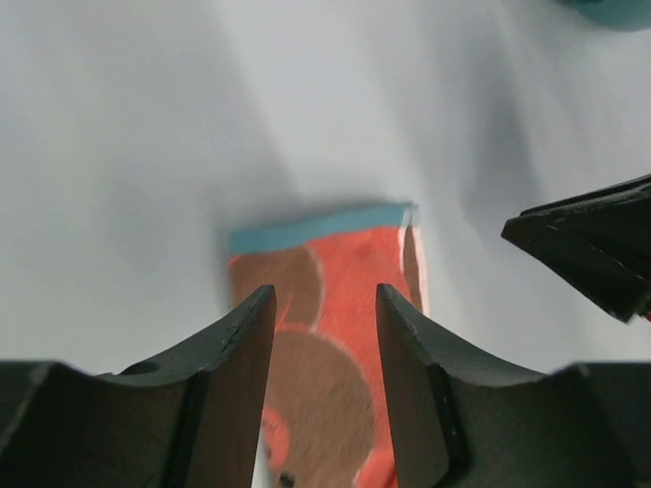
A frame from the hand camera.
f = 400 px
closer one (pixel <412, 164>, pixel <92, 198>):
pixel <92, 198>
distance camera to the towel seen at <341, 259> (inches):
9.6
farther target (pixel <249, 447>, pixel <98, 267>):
pixel <98, 267>
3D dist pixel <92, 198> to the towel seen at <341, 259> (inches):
5.6
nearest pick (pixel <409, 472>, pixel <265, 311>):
pixel <409, 472>
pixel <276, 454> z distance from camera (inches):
9.6
